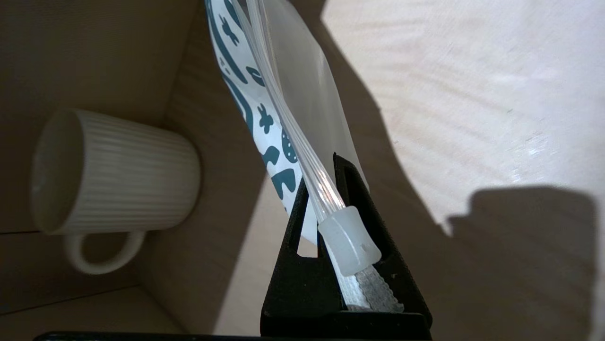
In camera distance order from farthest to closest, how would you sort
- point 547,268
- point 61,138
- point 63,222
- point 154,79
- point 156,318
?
point 154,79 → point 156,318 → point 61,138 → point 63,222 → point 547,268

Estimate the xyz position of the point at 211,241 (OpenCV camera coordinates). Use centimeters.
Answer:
(-7.6, 5.5, 25.5)

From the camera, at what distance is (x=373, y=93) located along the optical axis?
19.8 cm

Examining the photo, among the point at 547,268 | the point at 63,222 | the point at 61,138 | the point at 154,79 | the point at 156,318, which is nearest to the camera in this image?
the point at 547,268

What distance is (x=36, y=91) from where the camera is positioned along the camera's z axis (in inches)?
9.03

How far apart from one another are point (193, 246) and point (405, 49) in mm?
224

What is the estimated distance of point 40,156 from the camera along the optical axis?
0.760ft

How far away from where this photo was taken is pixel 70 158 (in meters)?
0.234

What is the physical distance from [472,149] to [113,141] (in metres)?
0.229

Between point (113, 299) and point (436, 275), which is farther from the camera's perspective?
point (113, 299)

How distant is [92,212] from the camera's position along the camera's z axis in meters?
0.205

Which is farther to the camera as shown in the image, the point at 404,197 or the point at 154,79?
the point at 154,79

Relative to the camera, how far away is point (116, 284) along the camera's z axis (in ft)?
0.960

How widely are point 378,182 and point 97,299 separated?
26.2 cm

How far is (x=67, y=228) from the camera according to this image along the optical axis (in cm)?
20.1

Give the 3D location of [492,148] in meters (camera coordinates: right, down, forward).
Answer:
(0.100, -0.014, 0.162)

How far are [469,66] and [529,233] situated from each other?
94 millimetres

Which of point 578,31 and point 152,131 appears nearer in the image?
point 578,31

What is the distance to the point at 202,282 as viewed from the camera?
0.838ft

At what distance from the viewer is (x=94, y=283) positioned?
0.279 metres

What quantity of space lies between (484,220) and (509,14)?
11.2 centimetres

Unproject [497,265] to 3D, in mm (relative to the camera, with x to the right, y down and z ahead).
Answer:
(99, 46, 156)

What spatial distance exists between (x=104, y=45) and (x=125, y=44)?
17mm
